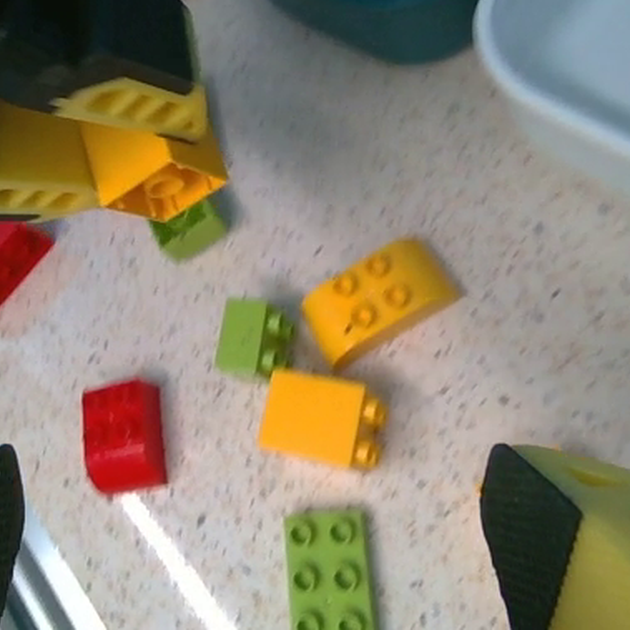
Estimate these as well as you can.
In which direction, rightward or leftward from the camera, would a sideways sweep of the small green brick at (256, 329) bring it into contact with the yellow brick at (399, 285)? Rightward
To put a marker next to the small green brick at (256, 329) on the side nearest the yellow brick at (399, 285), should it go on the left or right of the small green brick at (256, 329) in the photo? Right
